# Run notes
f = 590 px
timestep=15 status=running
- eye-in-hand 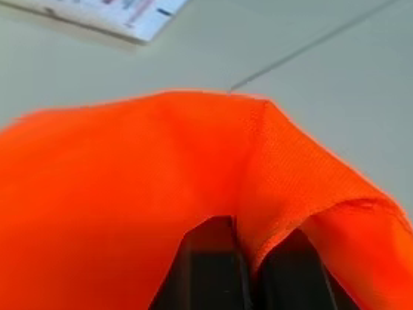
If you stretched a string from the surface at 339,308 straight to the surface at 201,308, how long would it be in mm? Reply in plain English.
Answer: Between the surface at 339,308 and the surface at 201,308, the distance is 16 mm.
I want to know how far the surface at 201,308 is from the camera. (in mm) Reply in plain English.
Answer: From the viewpoint of this photo, the surface at 201,308 is 67 mm away.
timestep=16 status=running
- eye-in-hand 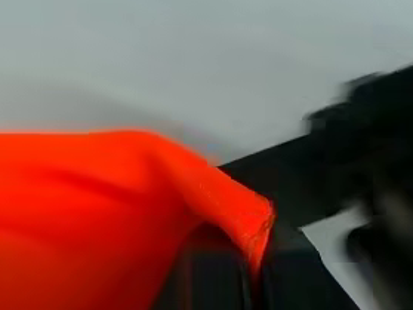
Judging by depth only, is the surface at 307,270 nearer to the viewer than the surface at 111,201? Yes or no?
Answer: Yes
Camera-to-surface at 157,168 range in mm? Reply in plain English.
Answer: From the viewpoint of this photo, the surface at 157,168 is 100 mm away.
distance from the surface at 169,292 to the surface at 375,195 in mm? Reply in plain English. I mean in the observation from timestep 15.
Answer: The vector from the surface at 169,292 to the surface at 375,195 has a length of 36 mm.
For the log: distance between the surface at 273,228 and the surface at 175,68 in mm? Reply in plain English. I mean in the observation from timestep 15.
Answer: Measured point to point, the surface at 273,228 and the surface at 175,68 are 222 mm apart.
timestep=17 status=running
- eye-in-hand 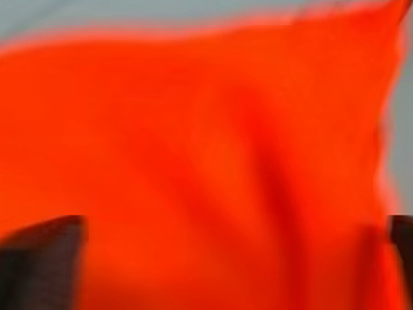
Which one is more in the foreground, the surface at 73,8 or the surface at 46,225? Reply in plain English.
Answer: Comparing the surface at 73,8 and the surface at 46,225, the smaller distance from the camera belongs to the surface at 46,225.
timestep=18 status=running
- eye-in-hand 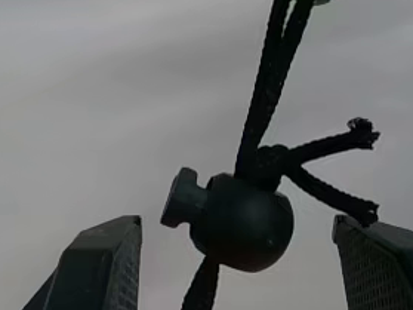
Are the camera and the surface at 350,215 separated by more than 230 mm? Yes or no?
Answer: No
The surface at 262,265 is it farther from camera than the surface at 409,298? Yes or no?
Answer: Yes
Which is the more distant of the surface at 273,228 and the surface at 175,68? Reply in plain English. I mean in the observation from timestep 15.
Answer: Comparing how far the surface at 273,228 and the surface at 175,68 are from the camera, the farther is the surface at 175,68.
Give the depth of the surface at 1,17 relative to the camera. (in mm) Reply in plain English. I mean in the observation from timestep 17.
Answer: The surface at 1,17 appears at a camera distance of 301 mm.
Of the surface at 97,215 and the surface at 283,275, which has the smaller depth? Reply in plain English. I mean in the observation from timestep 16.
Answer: Comparing how far the surface at 97,215 and the surface at 283,275 are from the camera, the nearer is the surface at 283,275.
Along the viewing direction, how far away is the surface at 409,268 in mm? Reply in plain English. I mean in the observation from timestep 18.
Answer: From where the picture was taken, the surface at 409,268 is about 76 mm away.
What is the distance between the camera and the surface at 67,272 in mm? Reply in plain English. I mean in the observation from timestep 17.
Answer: The surface at 67,272 is at a depth of 85 mm.
